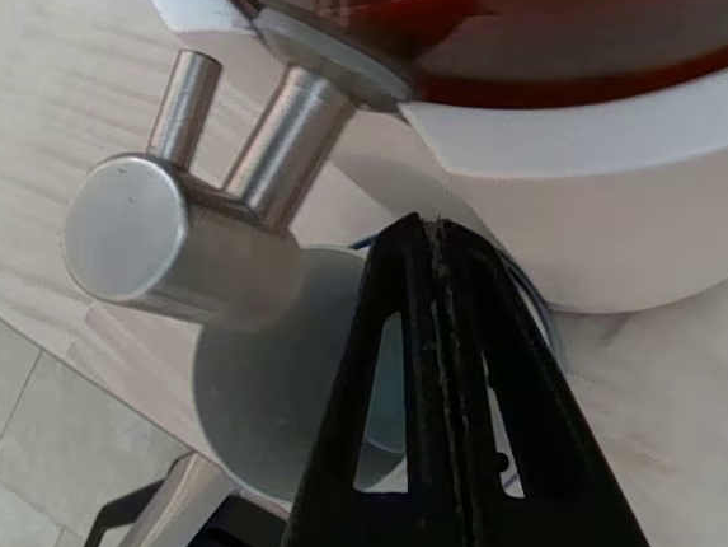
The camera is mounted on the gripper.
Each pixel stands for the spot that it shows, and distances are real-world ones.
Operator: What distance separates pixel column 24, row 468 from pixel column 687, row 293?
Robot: approx 51.2 inches
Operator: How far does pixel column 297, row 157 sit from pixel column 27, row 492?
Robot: It's about 54.6 inches.
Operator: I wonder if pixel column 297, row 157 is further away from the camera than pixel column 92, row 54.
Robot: no
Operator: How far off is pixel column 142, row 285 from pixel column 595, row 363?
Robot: The distance is about 10.7 inches.
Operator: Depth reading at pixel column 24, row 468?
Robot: Roughly 54.1 inches.
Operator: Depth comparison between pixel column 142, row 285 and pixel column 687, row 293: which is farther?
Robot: Farther: pixel column 687, row 293
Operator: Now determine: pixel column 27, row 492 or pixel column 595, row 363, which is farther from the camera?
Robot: Pixel column 27, row 492 sits farther back.
